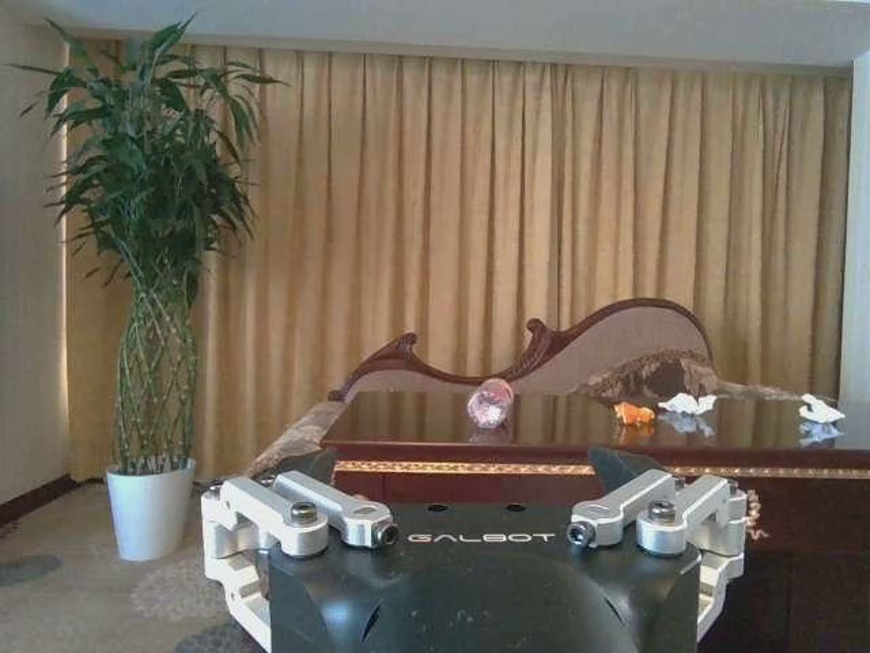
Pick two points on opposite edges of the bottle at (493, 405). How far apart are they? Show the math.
Physical size ≈ 6.5 cm
Opposite edges: (477, 389), (506, 418)
Size in pixels = √((506 - 477)² + (418 - 389)²) = 41 px
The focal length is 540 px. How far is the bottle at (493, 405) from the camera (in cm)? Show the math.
Distance from the camera = focal length × physical size / size in pixels = 540 × 6.5 / 41 = 85.6 cm
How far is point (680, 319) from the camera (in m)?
2.37
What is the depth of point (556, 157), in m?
2.89
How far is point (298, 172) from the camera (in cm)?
282.7
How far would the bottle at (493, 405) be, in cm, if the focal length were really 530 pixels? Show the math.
Distance from the camera = focal length × physical size / size in pixels = 530 × 6.5 / 41 = 84.0 cm
